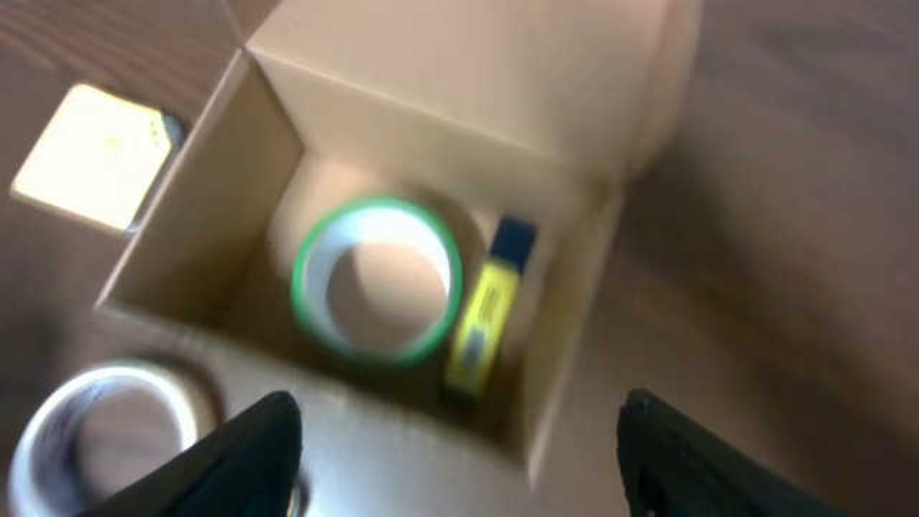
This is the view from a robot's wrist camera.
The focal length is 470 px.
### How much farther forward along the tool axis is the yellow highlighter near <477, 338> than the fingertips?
Approximately 15 centimeters.

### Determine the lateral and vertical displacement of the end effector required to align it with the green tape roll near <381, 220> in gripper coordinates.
Move the gripper 4 centimeters left and 2 centimeters down.

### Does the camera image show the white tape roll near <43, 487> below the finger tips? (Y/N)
Y.

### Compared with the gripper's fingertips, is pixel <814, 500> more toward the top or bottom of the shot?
Pixel <814, 500> is closer to the bottom edge than the gripper's fingertips.

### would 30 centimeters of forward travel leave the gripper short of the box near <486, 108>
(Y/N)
N

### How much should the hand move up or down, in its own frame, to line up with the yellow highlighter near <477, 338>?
It's 8 centimeters down in the gripper's frame.

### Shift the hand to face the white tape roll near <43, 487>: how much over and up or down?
Approximately 22 centimeters left and 14 centimeters down.

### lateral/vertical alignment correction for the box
Roughly 1 centimeter right and 4 centimeters up.

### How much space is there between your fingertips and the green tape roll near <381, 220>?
Estimated at 19 centimeters.

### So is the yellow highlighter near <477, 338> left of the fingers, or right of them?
Right, that's it.

